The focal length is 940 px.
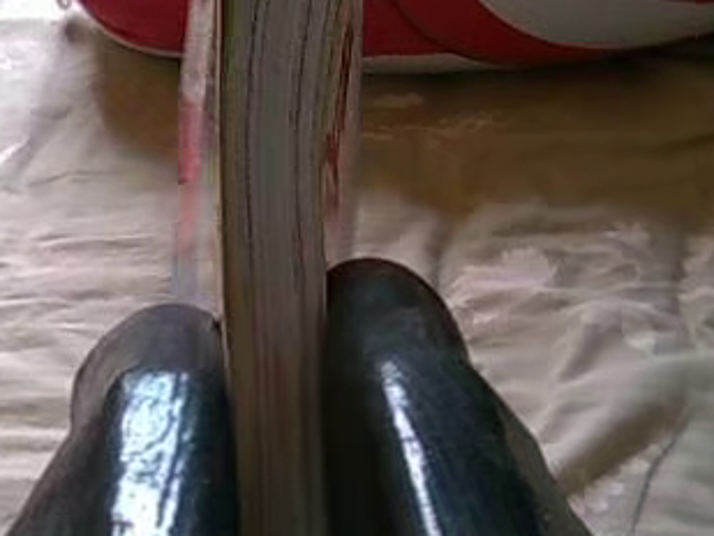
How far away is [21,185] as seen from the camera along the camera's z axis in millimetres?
656

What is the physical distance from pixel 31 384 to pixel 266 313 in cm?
48.0

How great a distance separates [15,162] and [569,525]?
26.56 inches

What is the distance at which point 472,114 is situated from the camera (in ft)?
2.22

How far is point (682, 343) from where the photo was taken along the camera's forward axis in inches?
20.75

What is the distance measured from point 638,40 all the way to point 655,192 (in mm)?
118

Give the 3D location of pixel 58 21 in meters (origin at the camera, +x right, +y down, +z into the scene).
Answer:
(-0.269, -0.220, 0.815)

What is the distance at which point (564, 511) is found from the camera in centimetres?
6.8

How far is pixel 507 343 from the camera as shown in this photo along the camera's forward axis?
530 millimetres

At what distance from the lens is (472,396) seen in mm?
71

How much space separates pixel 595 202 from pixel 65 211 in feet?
1.16

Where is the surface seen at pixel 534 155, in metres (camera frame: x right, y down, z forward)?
(0.116, -0.074, 0.643)

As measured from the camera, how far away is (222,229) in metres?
0.08

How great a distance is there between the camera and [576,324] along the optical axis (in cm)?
53.7

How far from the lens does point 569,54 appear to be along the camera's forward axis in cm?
67.4

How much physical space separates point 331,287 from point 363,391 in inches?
0.61

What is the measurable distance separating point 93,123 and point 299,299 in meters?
0.67

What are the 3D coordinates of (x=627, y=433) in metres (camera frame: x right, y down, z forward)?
(0.135, 0.085, 0.483)
